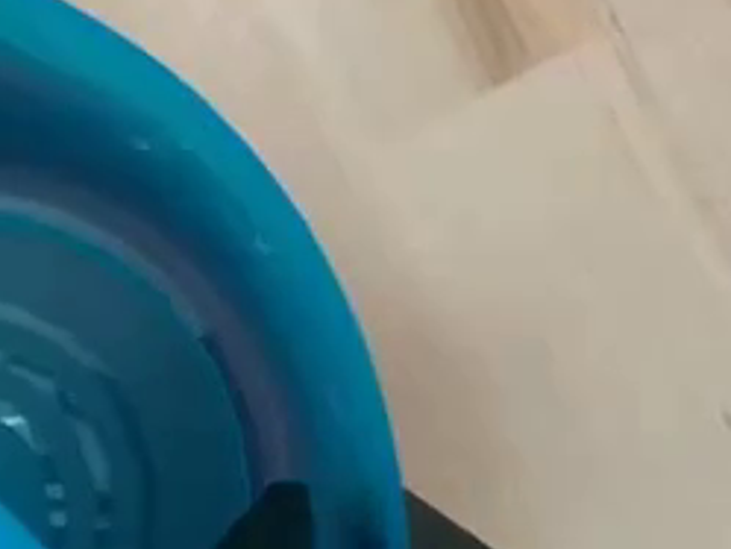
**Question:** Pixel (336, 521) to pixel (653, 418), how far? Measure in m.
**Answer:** around 0.097 metres

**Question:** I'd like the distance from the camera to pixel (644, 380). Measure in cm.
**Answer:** around 18.0 centimetres

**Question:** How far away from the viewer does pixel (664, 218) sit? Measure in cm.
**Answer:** around 18.3 centimetres

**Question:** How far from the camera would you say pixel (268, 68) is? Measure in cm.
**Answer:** around 19.4 centimetres

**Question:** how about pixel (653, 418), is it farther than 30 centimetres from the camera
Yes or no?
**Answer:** no

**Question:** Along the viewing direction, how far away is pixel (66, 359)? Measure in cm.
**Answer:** around 13.3 centimetres

